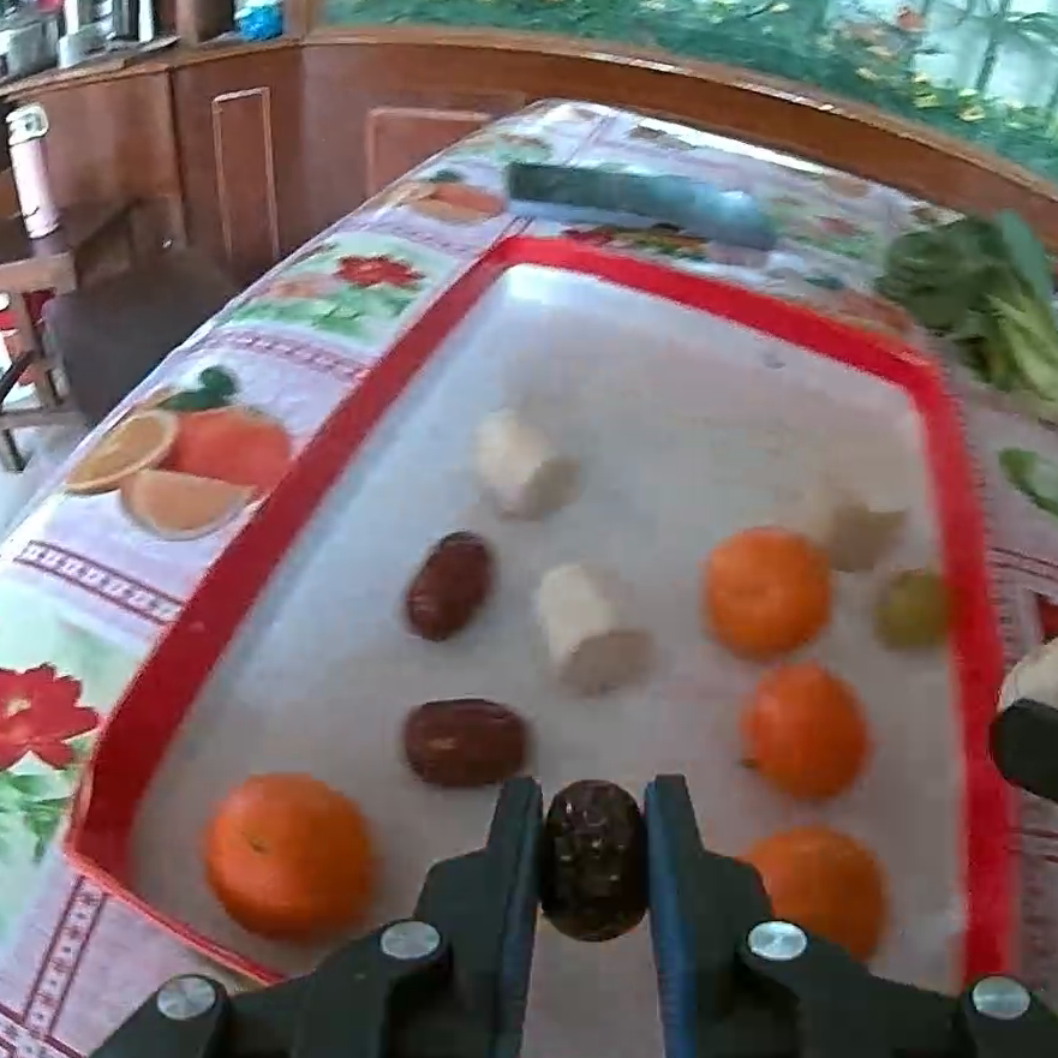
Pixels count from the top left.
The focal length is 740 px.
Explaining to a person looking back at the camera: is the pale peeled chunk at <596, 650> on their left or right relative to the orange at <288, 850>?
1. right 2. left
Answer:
2.
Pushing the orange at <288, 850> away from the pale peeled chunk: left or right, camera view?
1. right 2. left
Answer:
2.
